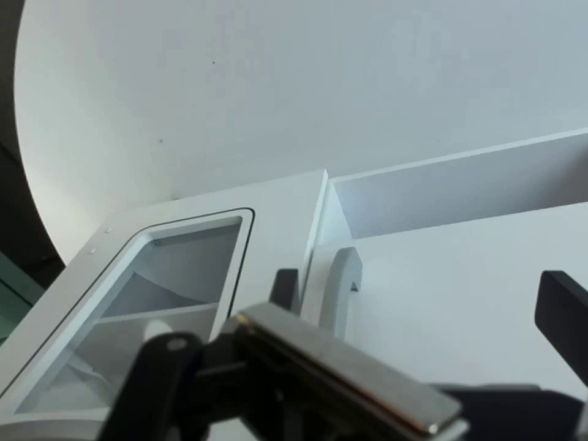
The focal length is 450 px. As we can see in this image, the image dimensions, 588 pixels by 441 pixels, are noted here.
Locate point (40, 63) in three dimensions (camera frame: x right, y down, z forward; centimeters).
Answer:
(-25.9, -16.2, 49.2)

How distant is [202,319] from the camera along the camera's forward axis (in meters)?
0.351

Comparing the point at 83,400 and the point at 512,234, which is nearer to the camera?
the point at 512,234

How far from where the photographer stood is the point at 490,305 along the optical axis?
24.5 cm

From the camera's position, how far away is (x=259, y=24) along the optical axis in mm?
420

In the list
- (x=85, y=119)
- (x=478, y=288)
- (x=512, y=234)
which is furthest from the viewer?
(x=85, y=119)

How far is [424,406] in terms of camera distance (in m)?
0.074

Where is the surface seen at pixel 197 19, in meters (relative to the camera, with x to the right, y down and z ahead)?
(-0.089, -0.187, 0.430)

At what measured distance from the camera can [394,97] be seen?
43.3 cm

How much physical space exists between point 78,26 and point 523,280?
1.502ft

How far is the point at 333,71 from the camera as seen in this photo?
0.431 meters

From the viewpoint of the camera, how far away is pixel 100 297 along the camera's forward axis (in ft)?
1.319

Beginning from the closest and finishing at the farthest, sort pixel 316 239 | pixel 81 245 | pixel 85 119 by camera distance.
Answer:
pixel 316 239
pixel 85 119
pixel 81 245

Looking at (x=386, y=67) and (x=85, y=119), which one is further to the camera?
(x=85, y=119)

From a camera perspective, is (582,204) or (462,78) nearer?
(582,204)

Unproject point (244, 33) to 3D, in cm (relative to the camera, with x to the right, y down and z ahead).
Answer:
(-4.5, -17.5, 42.8)

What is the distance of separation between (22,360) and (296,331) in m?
0.339

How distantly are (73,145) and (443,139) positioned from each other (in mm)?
417

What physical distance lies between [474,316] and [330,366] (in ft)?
0.602

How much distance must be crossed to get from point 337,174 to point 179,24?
21.5cm

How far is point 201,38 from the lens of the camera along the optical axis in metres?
0.439

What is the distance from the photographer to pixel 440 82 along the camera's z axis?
16.37 inches

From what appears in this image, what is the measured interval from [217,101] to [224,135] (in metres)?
0.038
